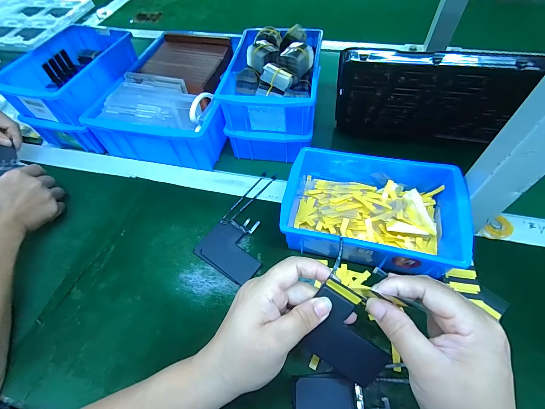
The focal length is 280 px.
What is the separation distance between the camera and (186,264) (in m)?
0.36

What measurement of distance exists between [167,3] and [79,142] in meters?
0.68

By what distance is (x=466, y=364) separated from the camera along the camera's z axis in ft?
0.54

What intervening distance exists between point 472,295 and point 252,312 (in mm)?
261

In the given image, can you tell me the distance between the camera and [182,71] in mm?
587

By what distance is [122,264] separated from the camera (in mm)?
363

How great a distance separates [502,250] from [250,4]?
3.047ft

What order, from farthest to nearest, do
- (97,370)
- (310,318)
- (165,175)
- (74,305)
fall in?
1. (165,175)
2. (74,305)
3. (97,370)
4. (310,318)

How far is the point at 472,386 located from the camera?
6.29 inches

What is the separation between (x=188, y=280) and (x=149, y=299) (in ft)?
0.16

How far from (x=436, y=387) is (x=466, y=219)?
19.2cm

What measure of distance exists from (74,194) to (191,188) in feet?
0.62

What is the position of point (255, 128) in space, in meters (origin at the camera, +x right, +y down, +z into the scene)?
(-0.024, -0.110, 0.402)

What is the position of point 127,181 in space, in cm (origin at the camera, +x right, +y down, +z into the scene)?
(-23.3, -3.7, 44.4)

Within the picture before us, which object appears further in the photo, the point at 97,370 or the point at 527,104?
the point at 97,370

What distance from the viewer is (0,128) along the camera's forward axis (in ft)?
1.47

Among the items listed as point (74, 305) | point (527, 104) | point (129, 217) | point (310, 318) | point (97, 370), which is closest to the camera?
point (310, 318)

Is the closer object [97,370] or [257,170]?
[97,370]

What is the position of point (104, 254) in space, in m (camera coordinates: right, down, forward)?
(-0.226, 0.067, 0.372)

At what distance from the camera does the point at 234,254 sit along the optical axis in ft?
1.18

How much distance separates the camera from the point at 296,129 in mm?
389

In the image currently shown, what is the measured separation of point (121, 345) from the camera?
1.002ft

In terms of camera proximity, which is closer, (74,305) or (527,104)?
(527,104)
